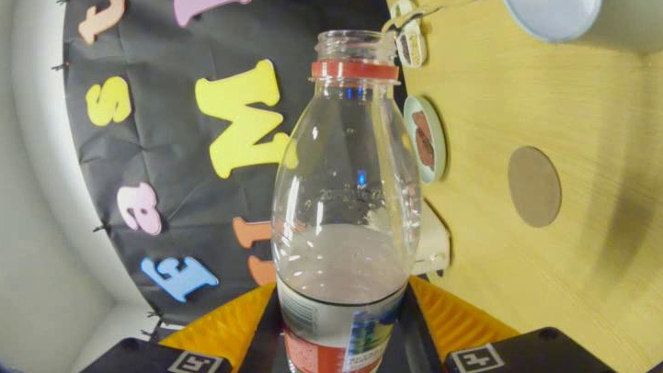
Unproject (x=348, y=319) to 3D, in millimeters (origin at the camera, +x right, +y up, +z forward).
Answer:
(6, -58, 104)

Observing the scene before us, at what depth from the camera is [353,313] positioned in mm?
103

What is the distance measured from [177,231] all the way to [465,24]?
48.67 inches

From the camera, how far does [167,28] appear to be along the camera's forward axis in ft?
2.666

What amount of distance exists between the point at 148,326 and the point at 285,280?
1.840 metres

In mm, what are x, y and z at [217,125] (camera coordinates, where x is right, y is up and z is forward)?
(-375, 224, 921)

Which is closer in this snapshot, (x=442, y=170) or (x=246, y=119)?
(x=442, y=170)

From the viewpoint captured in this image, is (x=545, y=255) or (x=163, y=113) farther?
(x=163, y=113)

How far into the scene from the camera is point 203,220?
1068 mm

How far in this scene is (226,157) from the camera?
947 mm

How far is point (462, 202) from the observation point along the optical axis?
523 mm

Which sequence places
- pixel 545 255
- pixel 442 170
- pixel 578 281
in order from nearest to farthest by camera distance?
pixel 578 281 < pixel 545 255 < pixel 442 170

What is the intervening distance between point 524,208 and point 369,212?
303 mm

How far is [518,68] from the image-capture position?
24.5cm

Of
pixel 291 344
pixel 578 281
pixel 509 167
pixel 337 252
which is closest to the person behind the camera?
pixel 337 252

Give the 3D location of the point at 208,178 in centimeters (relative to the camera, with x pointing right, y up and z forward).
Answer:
(-43.2, 2.6, 99.7)

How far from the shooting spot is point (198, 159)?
0.981 m

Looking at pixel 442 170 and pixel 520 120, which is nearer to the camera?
pixel 520 120

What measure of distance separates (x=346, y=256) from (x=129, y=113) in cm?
123.7

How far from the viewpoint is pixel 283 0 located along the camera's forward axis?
0.725 meters

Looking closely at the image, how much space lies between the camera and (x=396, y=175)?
0.312 feet

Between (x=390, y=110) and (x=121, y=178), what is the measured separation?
1.367 metres

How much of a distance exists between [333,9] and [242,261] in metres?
1.042
